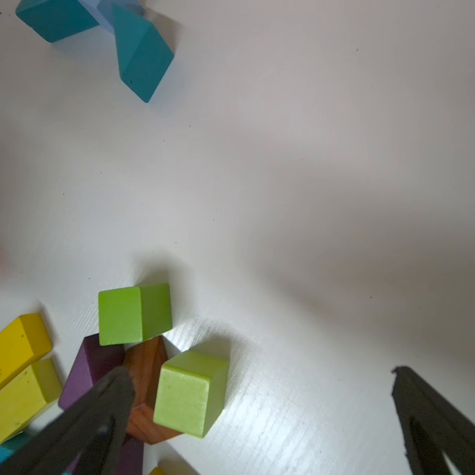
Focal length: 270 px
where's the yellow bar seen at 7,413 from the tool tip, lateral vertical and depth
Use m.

0.174 m left, 0.100 m down, 0.051 m forward

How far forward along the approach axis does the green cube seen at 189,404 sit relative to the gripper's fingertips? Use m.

roughly 0.026 m

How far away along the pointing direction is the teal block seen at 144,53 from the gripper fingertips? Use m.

roughly 0.156 m

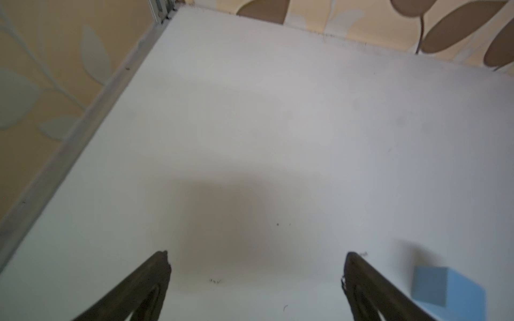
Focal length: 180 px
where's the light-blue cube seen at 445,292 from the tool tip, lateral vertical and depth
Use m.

0.151 m right, 0.066 m down, 0.021 m forward

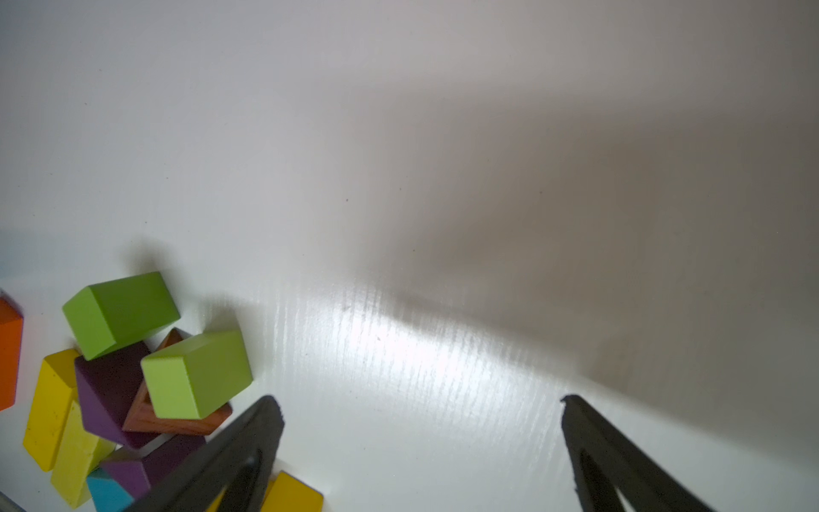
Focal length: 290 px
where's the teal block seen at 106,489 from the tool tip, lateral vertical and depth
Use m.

0.205 m left, 0.129 m down, 0.041 m forward

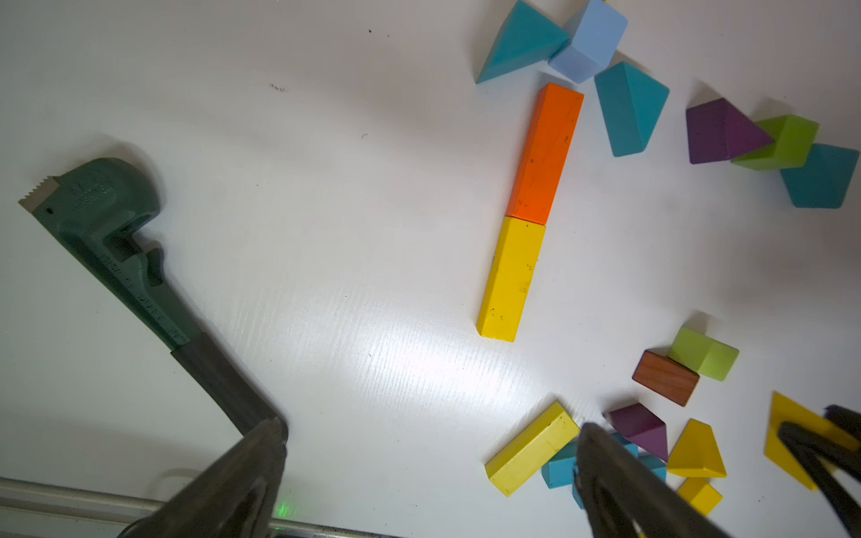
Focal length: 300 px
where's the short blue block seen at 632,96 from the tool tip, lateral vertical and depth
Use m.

0.137 m right, 0.093 m up, 0.167 m forward

